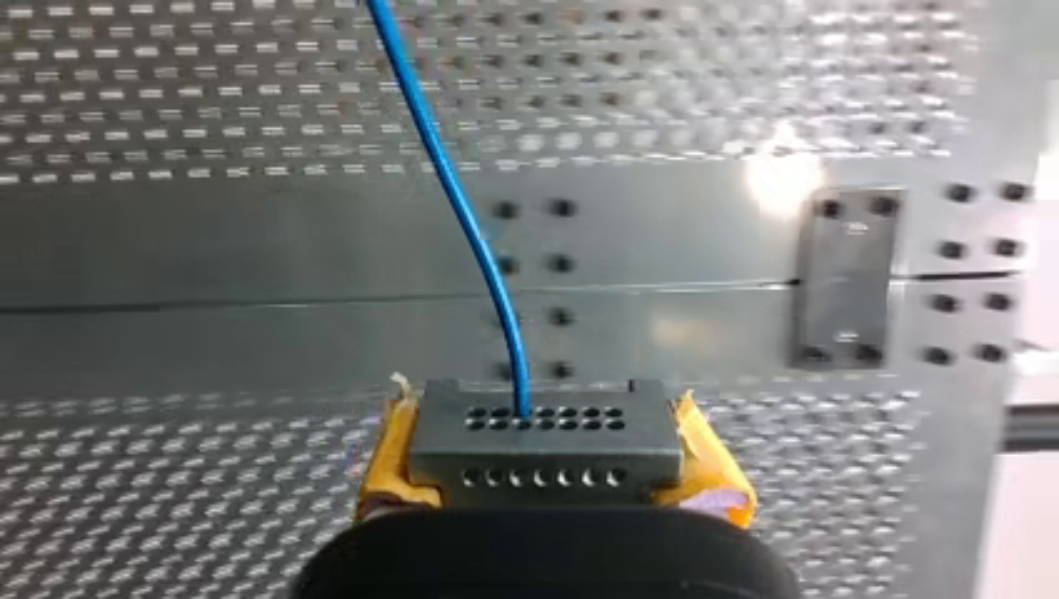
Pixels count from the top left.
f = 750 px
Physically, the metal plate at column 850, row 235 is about 0.098 meters in length.
